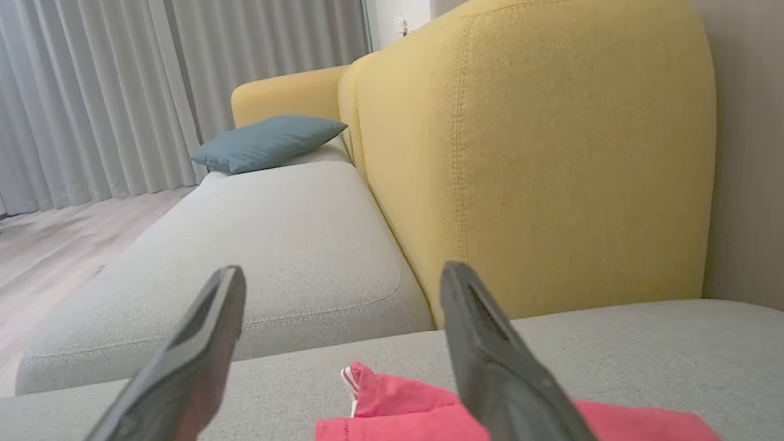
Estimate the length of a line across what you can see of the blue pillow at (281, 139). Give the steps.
True size ≈ 51.6 cm
Edges: (203, 164), (336, 122)
Apparent size = √((336 − 203)² + (164 − 122)²) = 139 px
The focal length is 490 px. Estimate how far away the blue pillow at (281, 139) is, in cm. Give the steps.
Distance = focal length × true size / apparent size = 490 × 51.6 / 139 = 181.9 cm
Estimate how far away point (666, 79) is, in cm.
48.0
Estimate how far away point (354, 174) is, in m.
1.39
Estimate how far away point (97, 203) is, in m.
3.81
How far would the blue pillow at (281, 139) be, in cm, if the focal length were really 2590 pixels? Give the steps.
Distance = focal length × true size / apparent size = 2590 × 51.6 / 139 = 961.5 cm
